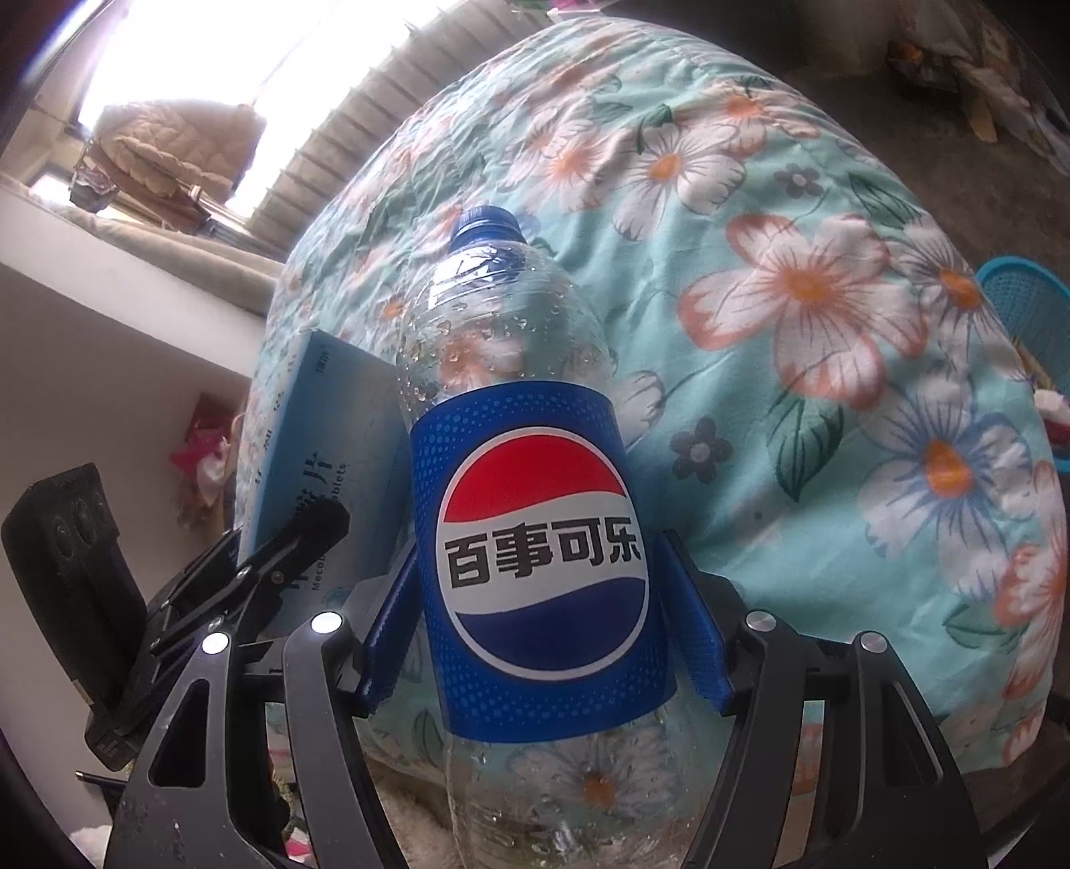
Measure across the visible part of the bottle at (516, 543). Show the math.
Real span ≈ 5.5 cm
Opposite edges: (419, 556), (638, 528)
Span in pixels = √((638 − 419)² + (556 − 528)²) = 221 px
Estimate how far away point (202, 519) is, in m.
1.13
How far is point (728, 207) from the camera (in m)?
0.11
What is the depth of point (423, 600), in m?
0.10
